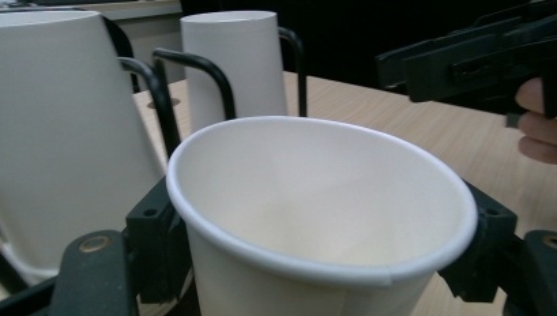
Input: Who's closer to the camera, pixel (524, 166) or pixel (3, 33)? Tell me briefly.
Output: Pixel (3, 33) is nearer the lens.
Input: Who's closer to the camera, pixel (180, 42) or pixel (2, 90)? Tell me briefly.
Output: Pixel (2, 90) is nearer the lens.
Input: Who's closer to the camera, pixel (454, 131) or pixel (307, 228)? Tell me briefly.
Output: Pixel (307, 228) is nearer the lens.
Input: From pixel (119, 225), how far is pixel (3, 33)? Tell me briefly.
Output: Just about 0.076m.
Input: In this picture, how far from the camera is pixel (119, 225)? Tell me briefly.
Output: Depth: 0.124m.
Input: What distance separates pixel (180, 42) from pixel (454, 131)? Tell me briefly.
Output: I'd say 1.593m.
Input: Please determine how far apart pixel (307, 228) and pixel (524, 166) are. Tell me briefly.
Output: 0.291m or so.
